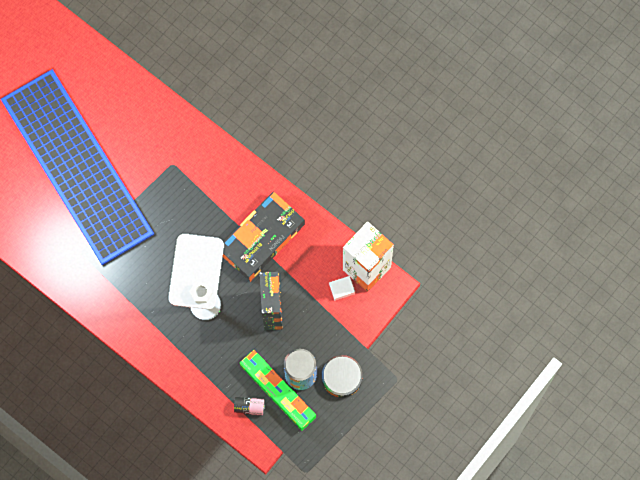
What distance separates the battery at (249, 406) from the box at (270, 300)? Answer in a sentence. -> A string stretched from the battery at (249, 406) to the box at (270, 300) would measure 0.25 meters.
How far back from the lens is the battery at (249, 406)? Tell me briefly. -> The battery at (249, 406) is at a depth of 4.29 meters.
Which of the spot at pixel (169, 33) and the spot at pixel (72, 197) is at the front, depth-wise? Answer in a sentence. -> The spot at pixel (169, 33) and the spot at pixel (72, 197) differ in depth, and the closer of them is the spot at pixel (72, 197).
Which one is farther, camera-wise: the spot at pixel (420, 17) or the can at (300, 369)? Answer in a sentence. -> Of the spot at pixel (420, 17) and the can at (300, 369), the one farther from the camera is the spot at pixel (420, 17).
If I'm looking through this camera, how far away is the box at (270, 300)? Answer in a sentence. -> The camera sees the box at (270, 300) at a depth of 4.20 meters.
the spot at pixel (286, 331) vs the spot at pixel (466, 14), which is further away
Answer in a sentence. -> Comparing how far the spot at pixel (286, 331) and the spot at pixel (466, 14) are from the camera, the farther is the spot at pixel (466, 14).
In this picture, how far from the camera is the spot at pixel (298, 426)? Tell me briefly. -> The depth of the spot at pixel (298, 426) is 4.30 meters.
